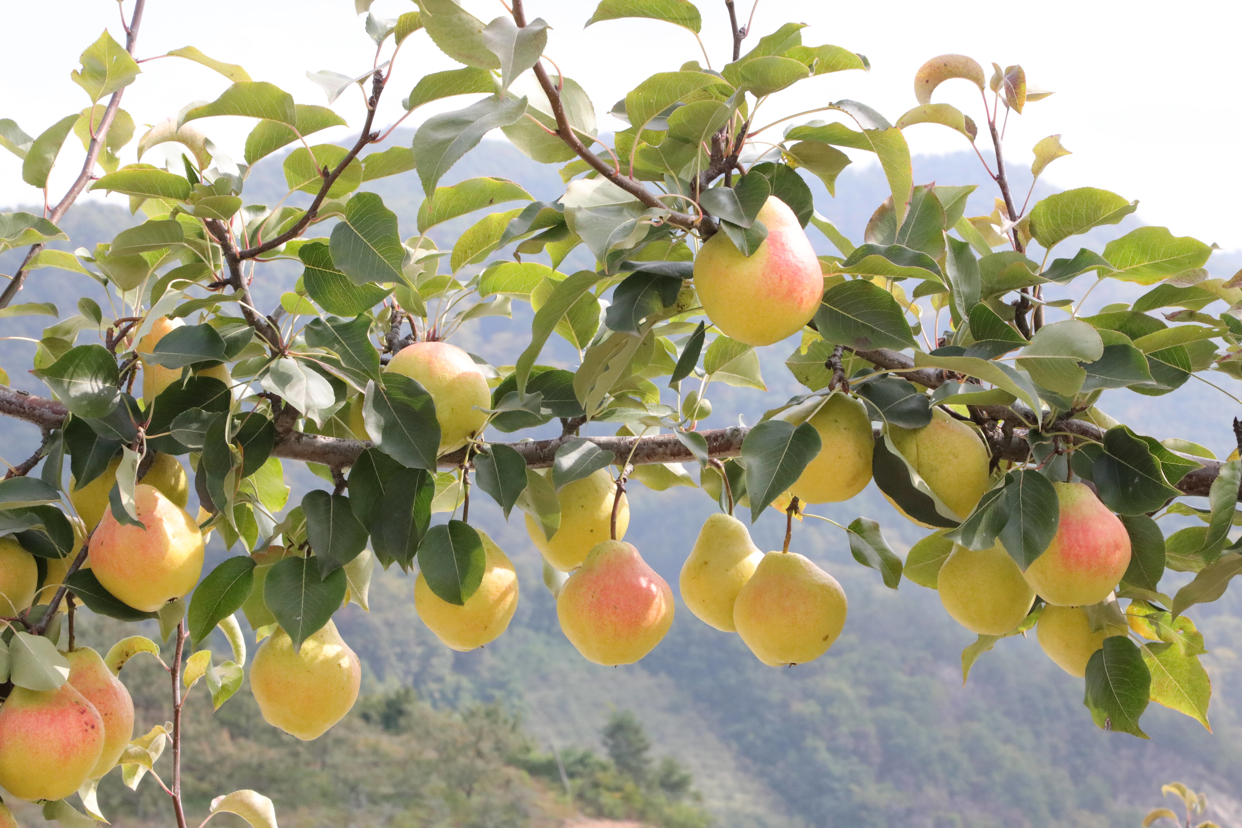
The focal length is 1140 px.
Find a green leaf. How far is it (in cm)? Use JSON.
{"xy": [552, 318], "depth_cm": 73.5}
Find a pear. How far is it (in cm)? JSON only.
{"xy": [760, 281], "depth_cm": 69.7}
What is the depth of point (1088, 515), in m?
0.79
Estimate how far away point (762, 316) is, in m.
0.70
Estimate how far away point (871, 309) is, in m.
0.77
